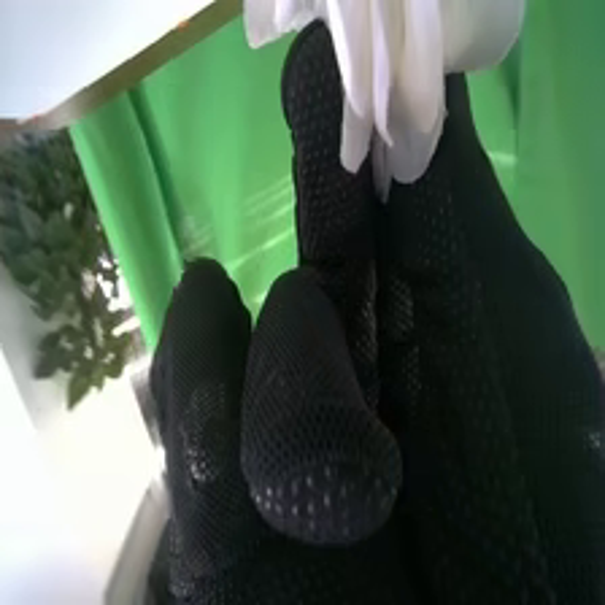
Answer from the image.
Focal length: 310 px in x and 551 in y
<question>Need depth of the surface at (492,125) from the camera. Answer in cm. Return JSON.</question>
<answer>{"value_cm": 110.0}</answer>
<question>Give me the range from the camera to the surface at (517,193). Answer in cm. Return JSON.</question>
<answer>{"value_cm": 111.4}</answer>
<question>What's the straight distance from the surface at (492,125) over to the surface at (517,193)? Answer in cm. Return JSON.</question>
<answer>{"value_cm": 16.8}</answer>
<question>does the camera sit more than 200 cm from the surface at (530,93)
Return JSON.</question>
<answer>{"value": false}</answer>
